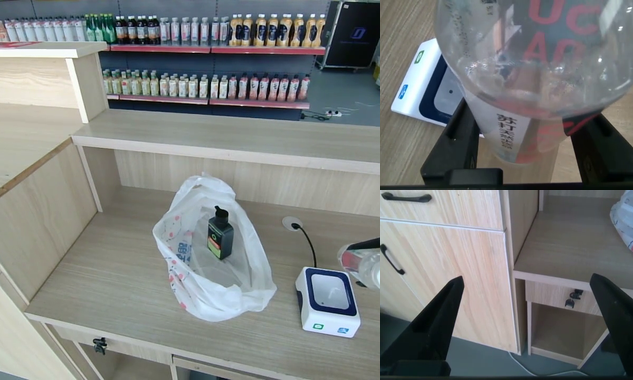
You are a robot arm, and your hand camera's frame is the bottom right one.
<question>What's the distance to the spot at pixel 523,367 from the camera position? I need it in centimetres. Round it.</question>
<answer>93</answer>
<question>How far from the camera would you say the spot at pixel 409,276 is? I need it in centimetres. Round it.</question>
<answer>62</answer>
<question>I need the actual distance from the spot at pixel 440,219 to the spot at pixel 464,320, not the on-screen one. I need it in centimetres. Round it.</question>
<answer>48</answer>
<question>whats closer to the camera the spot at pixel 462,336 or the spot at pixel 440,219</question>
<answer>spot at pixel 440,219</answer>
<question>Distance between the spot at pixel 409,276 and the spot at pixel 524,222 please
I need it in centimetres. Round it.</question>
<answer>44</answer>
<question>Depth estimate for the spot at pixel 404,309, please. I need it in centimetres. Round it.</question>
<answer>90</answer>
<question>How far off is the spot at pixel 523,367 from the spot at pixel 462,336? I need it in centimetres. Round it.</question>
<answer>37</answer>
<question>Out of the spot at pixel 464,320 and the spot at pixel 524,222, which one is the farther away?</question>
<answer>spot at pixel 464,320</answer>
